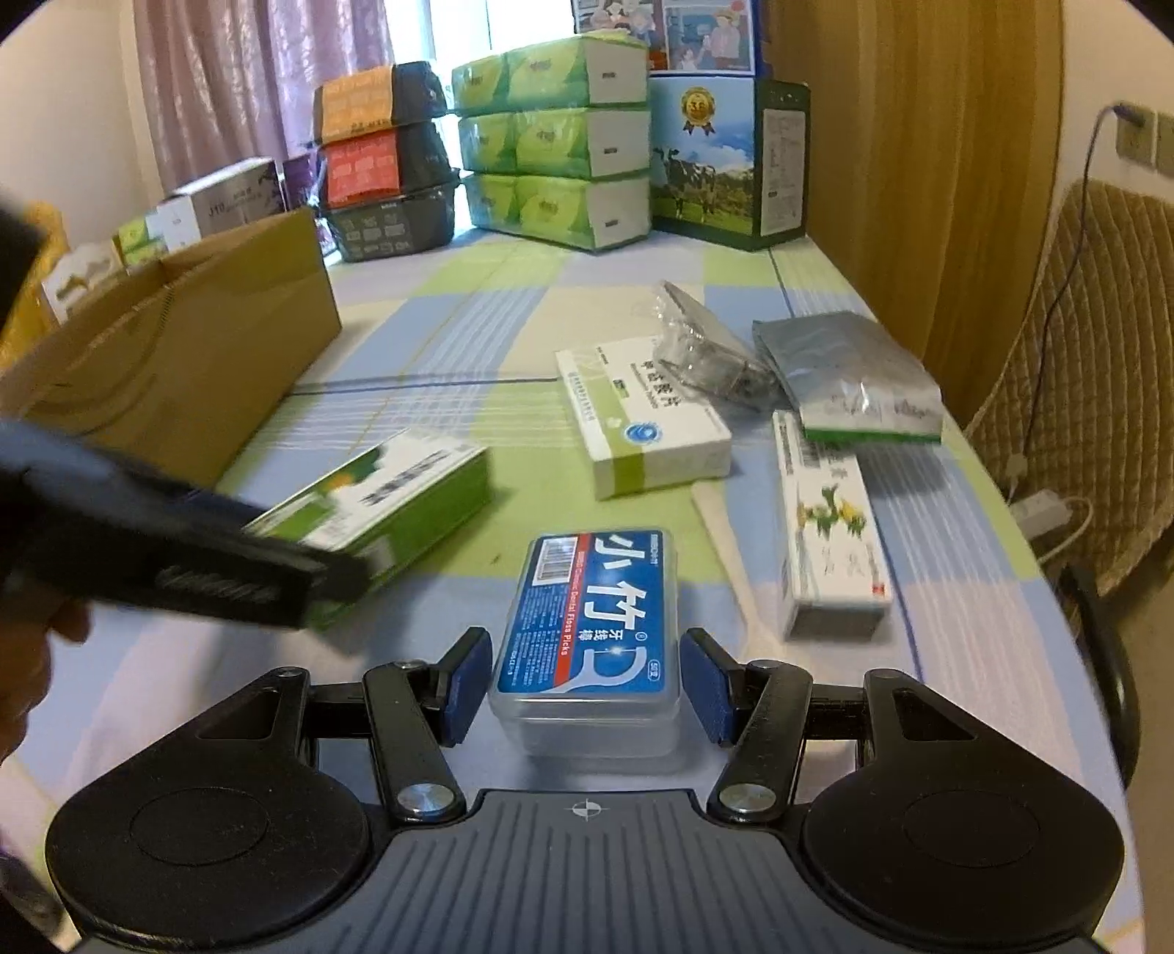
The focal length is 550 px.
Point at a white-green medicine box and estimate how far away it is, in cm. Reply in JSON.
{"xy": [646, 435], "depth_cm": 26.6}
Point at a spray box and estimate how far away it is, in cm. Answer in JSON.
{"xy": [393, 501], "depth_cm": 21.8}
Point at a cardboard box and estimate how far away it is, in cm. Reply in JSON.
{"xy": [731, 144], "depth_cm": 47.1}
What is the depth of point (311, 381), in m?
0.402
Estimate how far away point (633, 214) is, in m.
0.557
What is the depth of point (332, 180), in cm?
55.3
